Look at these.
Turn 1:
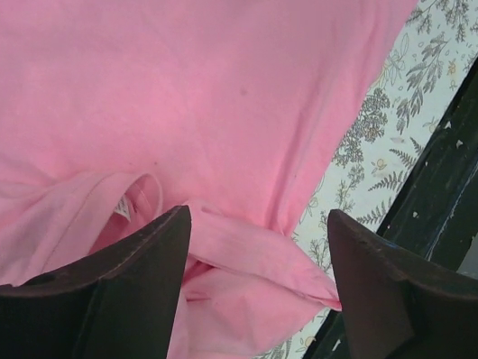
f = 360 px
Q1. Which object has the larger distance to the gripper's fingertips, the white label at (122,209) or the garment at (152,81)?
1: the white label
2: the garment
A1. 2

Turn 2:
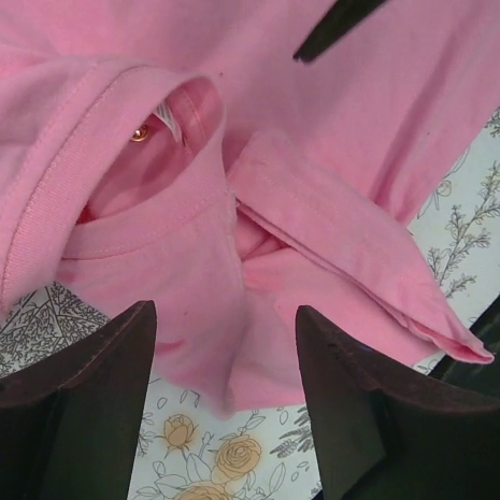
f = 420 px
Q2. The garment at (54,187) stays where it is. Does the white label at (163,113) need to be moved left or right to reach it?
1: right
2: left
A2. 2

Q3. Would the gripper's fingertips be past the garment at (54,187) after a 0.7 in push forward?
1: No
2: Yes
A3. 1

